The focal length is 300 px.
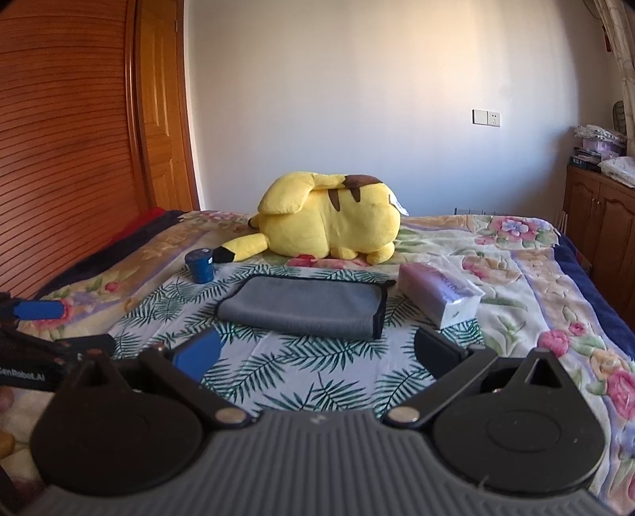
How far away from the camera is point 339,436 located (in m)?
0.050

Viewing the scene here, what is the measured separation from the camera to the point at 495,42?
1.056 meters

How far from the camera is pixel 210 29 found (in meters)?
1.405

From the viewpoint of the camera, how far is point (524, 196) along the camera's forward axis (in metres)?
1.383

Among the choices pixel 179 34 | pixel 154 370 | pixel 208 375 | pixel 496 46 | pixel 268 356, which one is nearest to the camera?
pixel 154 370

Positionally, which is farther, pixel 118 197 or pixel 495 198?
pixel 495 198

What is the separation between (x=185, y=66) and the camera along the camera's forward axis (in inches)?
60.40

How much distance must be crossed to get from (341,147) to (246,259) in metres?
1.115

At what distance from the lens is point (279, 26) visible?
1.331 meters

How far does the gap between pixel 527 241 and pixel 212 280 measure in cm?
89.1

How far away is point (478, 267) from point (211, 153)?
5.860 ft

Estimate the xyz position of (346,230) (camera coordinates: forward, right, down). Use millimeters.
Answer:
(717, 66, -75)

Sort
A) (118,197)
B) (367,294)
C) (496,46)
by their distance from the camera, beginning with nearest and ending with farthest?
(367,294) < (118,197) < (496,46)

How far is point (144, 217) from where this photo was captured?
908 mm

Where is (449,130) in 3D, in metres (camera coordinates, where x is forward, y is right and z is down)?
(1.378, 0.705, -0.711)

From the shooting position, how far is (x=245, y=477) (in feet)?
0.127

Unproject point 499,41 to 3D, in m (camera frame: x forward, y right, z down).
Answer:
(1.047, 0.993, -1.212)

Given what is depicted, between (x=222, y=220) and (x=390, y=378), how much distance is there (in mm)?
862

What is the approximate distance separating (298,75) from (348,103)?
344 millimetres

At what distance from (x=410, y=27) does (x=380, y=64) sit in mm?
302

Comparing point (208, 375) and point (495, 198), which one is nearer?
point (208, 375)

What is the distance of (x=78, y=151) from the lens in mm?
612
